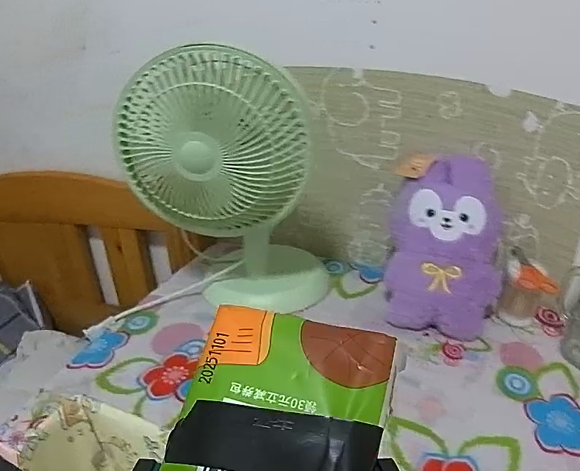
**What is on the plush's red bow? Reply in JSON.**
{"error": "the bow is yellow, not red", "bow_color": "yellow"}

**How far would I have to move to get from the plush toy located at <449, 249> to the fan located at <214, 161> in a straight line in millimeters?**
The plush toy located at <449, 249> and the fan located at <214, 161> are 271 mm apart.

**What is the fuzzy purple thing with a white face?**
It is a plush toy.

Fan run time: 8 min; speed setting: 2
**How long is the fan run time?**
The fan run time is 8 minutes.

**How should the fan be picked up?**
Lift it by its base or stand rather than the grille, and mind the attached cord.

